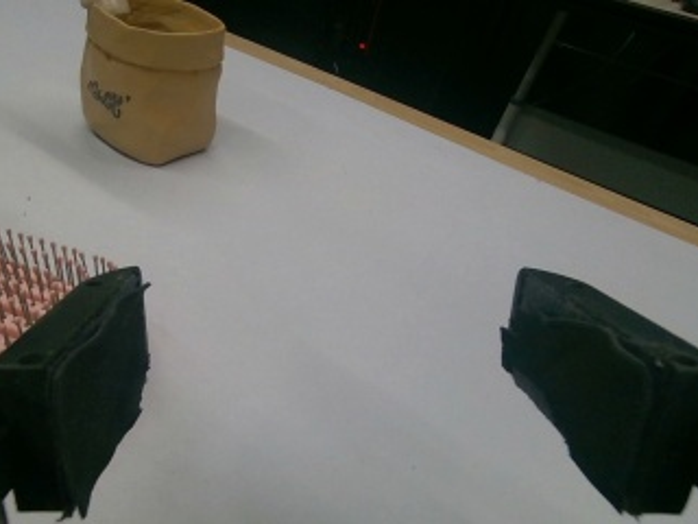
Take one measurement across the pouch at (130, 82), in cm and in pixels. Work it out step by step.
True size ≈ 8.0 cm
Edges: (81, 82), (217, 82)
Apparent size = 217 - 81 = 136 px
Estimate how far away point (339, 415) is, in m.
0.174
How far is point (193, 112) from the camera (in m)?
0.272
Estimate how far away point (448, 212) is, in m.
0.306
